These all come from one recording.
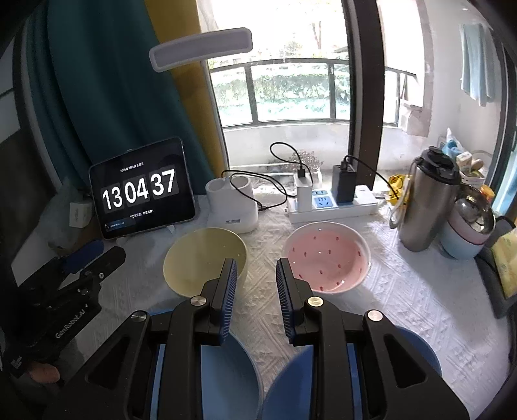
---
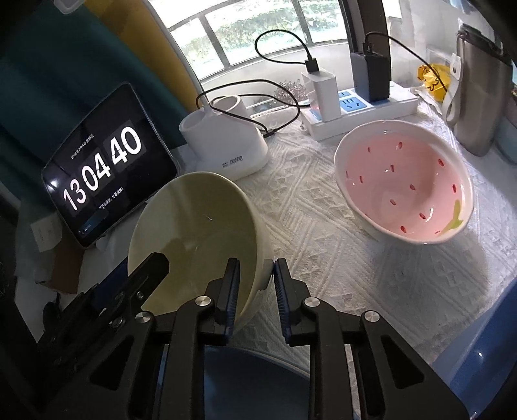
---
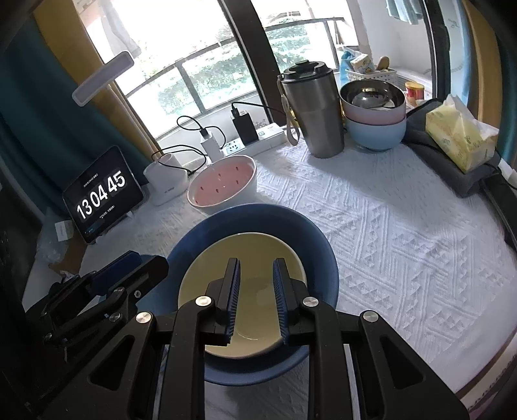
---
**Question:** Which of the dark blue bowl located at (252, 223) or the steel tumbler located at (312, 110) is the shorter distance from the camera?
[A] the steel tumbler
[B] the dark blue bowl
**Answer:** B

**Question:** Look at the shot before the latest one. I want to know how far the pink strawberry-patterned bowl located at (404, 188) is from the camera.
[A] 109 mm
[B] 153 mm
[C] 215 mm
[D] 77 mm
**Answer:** B

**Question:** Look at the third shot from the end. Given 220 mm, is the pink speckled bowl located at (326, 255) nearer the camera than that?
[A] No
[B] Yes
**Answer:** A

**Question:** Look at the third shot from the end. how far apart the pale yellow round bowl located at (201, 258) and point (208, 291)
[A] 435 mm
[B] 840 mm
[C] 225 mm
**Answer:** C

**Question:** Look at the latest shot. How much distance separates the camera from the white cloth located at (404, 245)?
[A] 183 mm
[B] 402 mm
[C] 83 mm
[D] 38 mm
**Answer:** A

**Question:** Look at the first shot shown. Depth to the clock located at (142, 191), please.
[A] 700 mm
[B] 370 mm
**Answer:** B

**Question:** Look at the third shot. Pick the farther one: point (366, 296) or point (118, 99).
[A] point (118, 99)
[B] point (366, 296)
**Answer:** A

